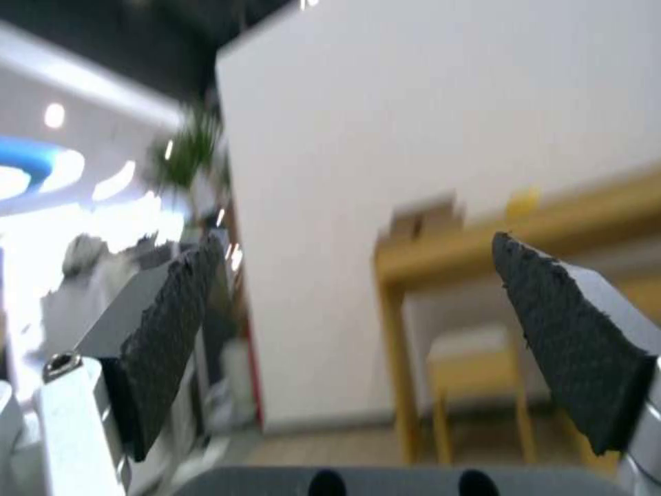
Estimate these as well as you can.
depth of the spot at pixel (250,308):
2.37 m
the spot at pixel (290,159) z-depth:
2.20 m
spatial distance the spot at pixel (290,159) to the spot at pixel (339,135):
0.36 m
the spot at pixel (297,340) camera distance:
2.22 m
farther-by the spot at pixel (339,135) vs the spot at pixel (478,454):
0.55 m
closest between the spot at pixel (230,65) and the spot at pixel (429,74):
the spot at pixel (429,74)
